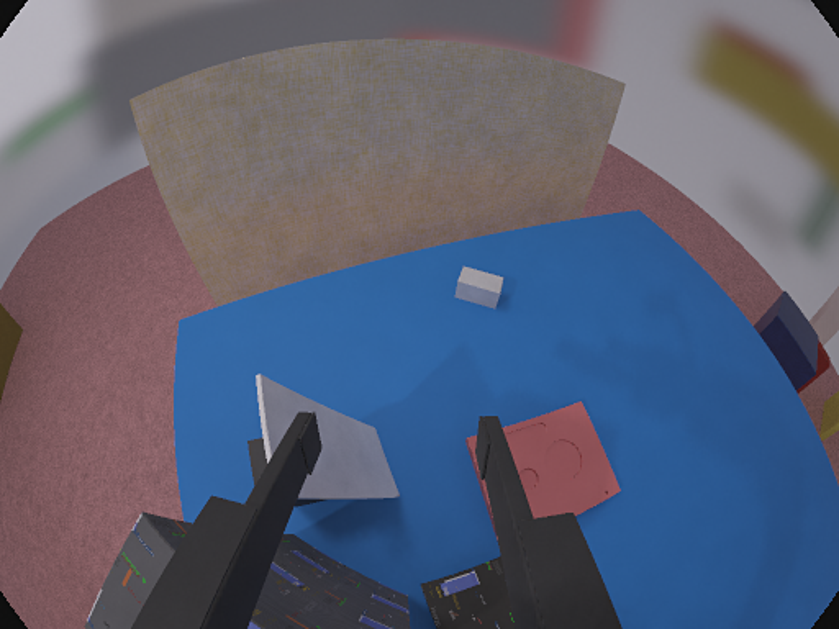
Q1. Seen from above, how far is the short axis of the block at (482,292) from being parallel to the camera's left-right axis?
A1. 74°

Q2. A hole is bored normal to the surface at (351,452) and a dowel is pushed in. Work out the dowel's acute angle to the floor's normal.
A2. 67°

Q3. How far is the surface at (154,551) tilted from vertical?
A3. 90°

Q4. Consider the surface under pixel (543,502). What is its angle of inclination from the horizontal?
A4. 0°

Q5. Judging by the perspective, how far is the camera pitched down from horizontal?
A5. 50°

